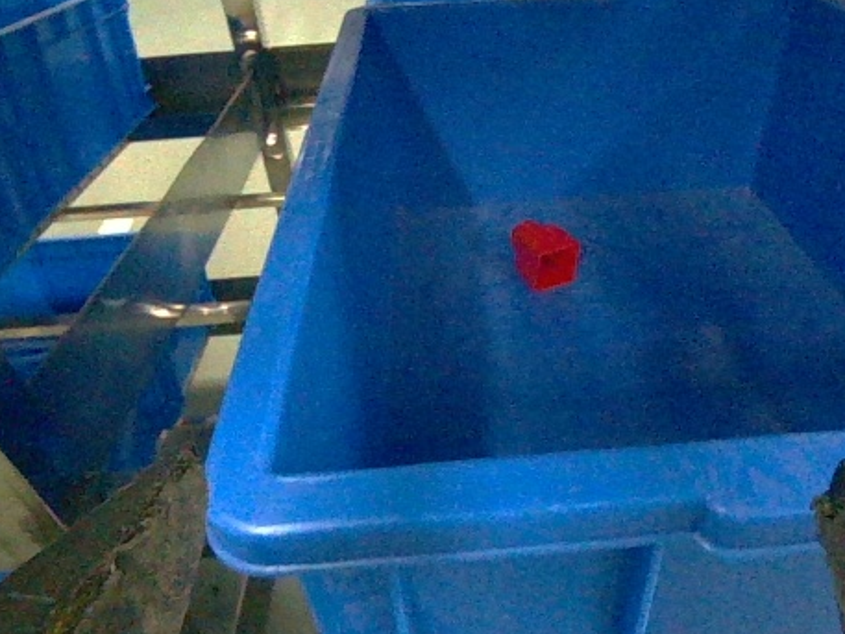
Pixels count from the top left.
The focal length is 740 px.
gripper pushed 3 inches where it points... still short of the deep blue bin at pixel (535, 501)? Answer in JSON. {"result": false}
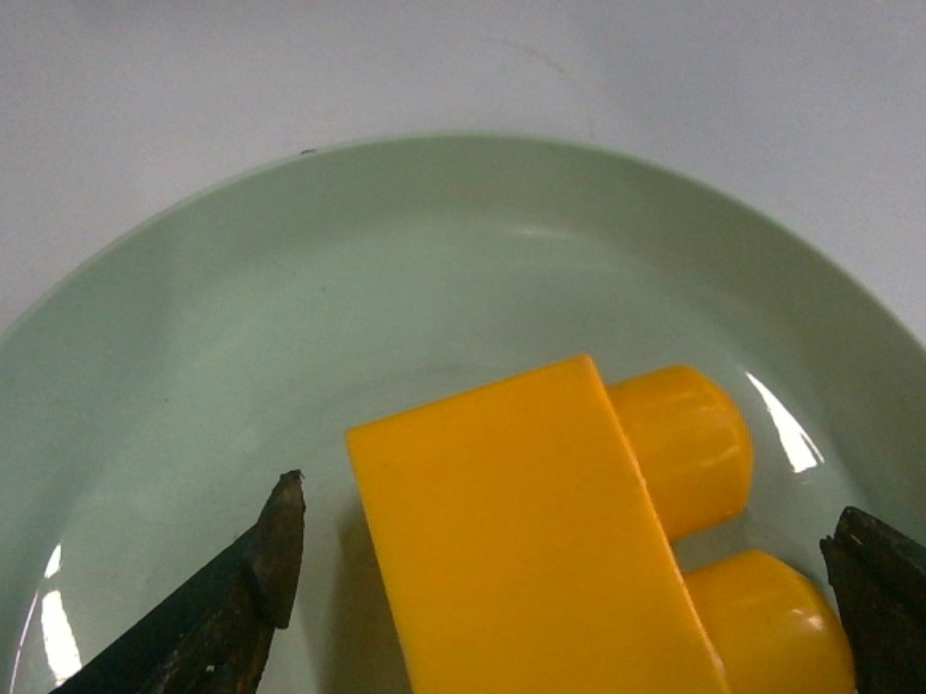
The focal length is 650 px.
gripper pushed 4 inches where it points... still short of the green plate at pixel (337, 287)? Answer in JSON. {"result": false}
